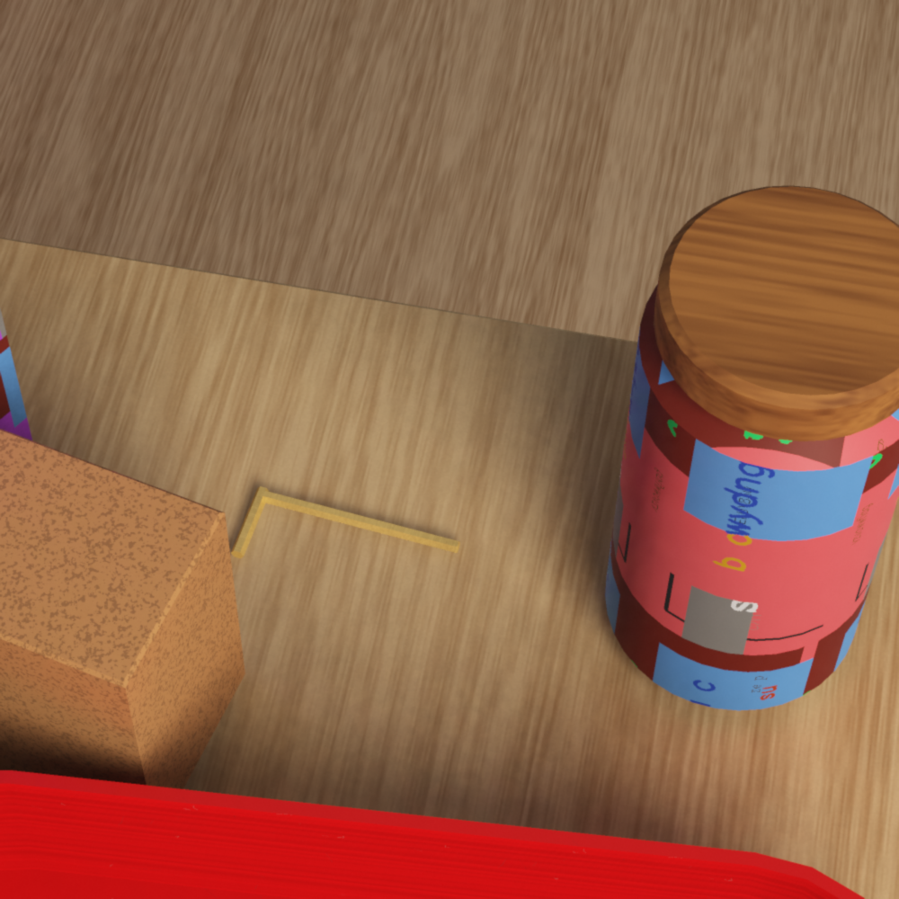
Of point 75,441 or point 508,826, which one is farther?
point 75,441

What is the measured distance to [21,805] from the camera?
0.501 metres

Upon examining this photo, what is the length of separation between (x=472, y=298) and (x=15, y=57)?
43.4 centimetres

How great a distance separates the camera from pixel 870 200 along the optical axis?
178.0 cm

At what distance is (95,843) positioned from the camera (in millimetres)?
513

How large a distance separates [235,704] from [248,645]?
0.016m

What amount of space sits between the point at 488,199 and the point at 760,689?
1259 mm

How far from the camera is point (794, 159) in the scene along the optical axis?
5.912ft

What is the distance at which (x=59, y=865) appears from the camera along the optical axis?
52.6 cm

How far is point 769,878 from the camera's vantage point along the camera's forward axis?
487 mm

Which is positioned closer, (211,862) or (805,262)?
(805,262)

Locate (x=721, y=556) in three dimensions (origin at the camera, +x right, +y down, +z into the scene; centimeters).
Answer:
(5.8, 2.3, 49.7)

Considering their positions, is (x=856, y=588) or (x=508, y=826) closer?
(x=508, y=826)

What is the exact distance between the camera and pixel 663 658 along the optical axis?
0.543 metres

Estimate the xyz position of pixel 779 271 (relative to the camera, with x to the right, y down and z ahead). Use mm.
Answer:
(66, -36, 468)

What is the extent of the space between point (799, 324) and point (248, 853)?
0.548 ft

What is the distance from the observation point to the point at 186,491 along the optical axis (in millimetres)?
590
